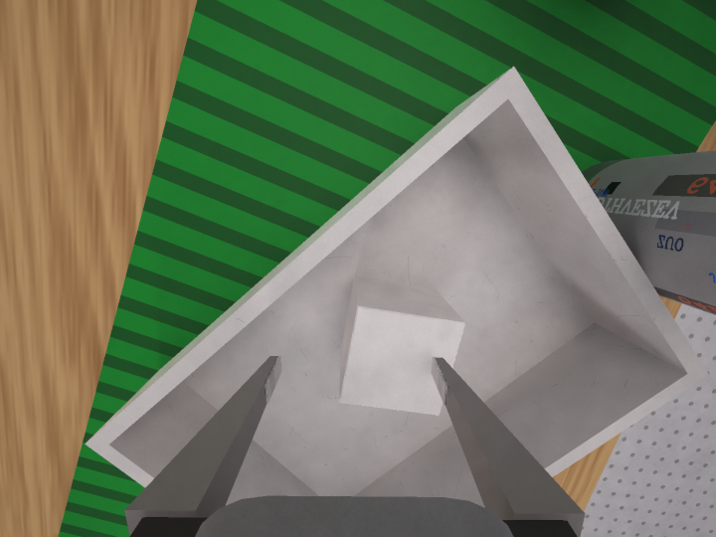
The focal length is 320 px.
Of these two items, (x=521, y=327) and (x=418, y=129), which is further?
(x=521, y=327)

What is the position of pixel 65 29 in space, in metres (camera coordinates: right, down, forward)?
(-0.147, -0.120, 0.160)

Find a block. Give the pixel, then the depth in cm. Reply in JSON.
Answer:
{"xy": [396, 345], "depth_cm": 14.9}

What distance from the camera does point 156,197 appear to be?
18.0 centimetres

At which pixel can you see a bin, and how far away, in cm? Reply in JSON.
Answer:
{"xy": [501, 268], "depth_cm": 19.6}

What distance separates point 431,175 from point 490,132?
0.040 m

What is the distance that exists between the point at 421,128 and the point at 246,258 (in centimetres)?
12.5

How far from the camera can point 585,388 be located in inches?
7.05

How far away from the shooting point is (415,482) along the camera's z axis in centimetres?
20.8

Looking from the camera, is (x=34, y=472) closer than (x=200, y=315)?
No

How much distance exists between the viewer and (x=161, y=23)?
0.161 metres

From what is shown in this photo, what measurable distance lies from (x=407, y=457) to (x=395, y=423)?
0.101 feet

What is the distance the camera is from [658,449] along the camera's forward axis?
1086 millimetres

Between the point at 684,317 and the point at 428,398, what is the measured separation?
1.251 metres

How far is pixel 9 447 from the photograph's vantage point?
8.60 inches

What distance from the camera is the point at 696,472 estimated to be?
1118 mm

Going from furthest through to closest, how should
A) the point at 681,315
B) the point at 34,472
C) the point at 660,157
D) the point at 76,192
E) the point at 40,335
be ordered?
the point at 681,315 → the point at 34,472 → the point at 40,335 → the point at 76,192 → the point at 660,157

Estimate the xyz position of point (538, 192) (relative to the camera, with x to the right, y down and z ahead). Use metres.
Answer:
(0.084, -0.035, 0.148)

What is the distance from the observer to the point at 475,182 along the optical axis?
182 mm
